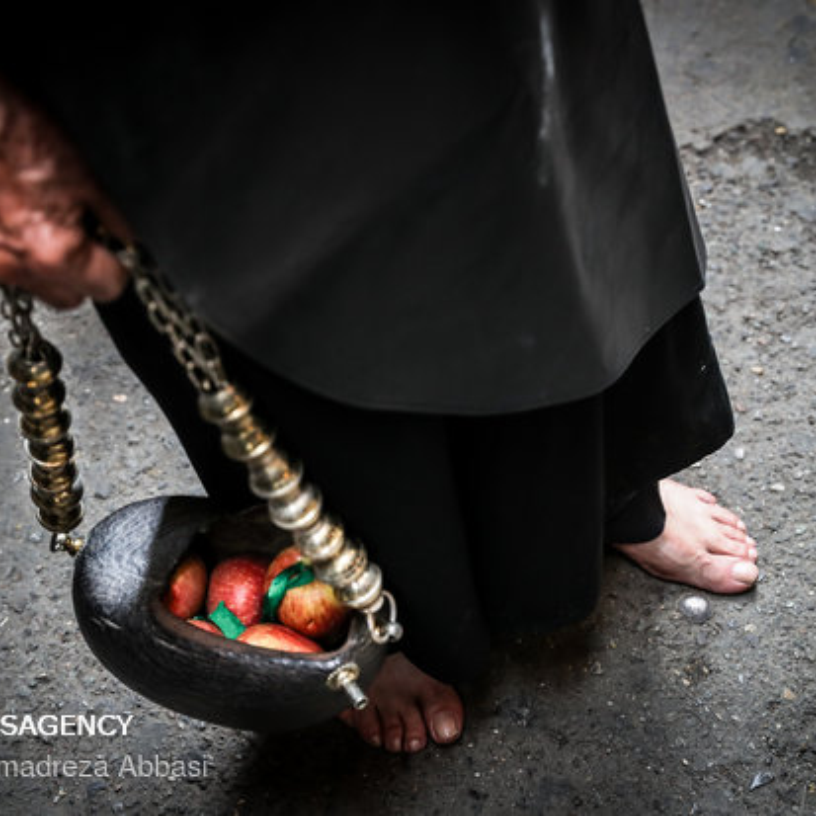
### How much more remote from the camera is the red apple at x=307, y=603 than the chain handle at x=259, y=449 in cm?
14 cm

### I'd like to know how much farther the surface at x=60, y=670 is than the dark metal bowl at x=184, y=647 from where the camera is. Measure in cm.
32 cm

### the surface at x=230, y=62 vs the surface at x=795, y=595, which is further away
the surface at x=795, y=595

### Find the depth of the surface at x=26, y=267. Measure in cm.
78 cm

